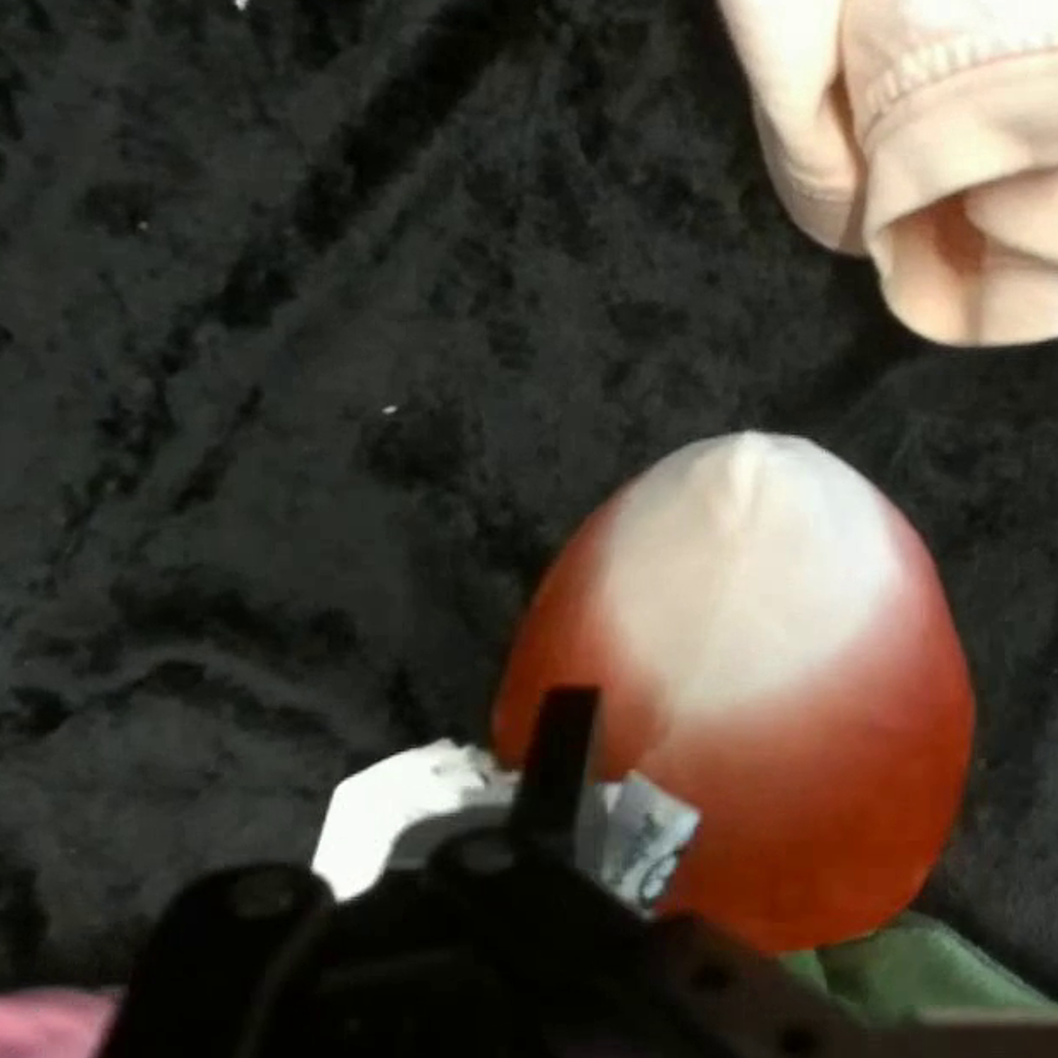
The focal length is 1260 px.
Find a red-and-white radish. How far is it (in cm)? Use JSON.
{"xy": [762, 689], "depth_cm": 17.0}
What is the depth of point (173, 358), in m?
0.212
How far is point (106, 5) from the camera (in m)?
0.200
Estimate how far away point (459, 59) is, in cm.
21.2
